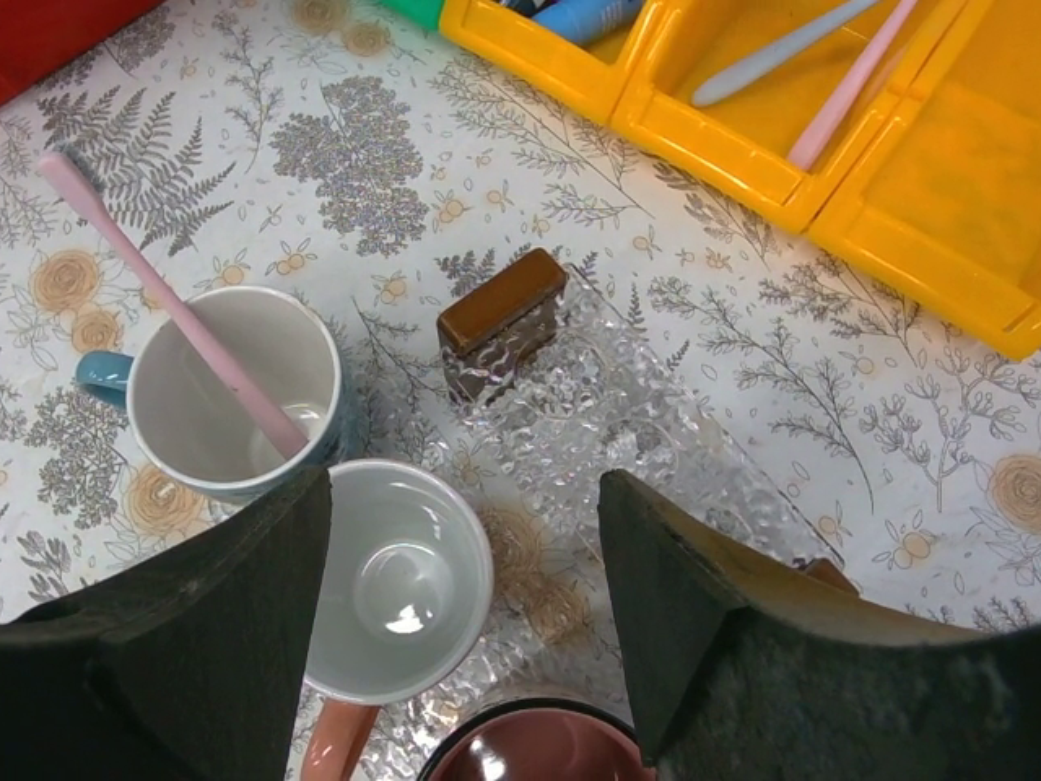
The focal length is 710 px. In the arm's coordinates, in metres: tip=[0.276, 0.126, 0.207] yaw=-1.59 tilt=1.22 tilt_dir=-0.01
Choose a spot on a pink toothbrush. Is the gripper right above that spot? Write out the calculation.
Pink toothbrush: pixel (60, 171)
Where the gripper would land: (478, 550)
Offset right in the image ≈ -0.133 m
Offset up in the image ≈ 0.114 m
Image right, in the arm's axes = (cos(yaw), sin(yaw)) = (cos(-1.59), sin(-1.59)) = (-0.019, -1.000)
Image up, in the arm's axes = (-sin(yaw), cos(yaw)) = (1.000, -0.019)
Move = offset right × image right + offset up × image up = -0.133 × (-0.019, -1.000) + 0.114 × (1.000, -0.019) = (0.117, 0.131) m
Target = tip + move = (0.276, 0.126) + (0.117, 0.131) = (0.393, 0.257) m
Length of the move = √(0.117² + 0.131²) = 0.176 m
Lined up (within 0.02 m)? 0.176 ≥ 0.02, so no
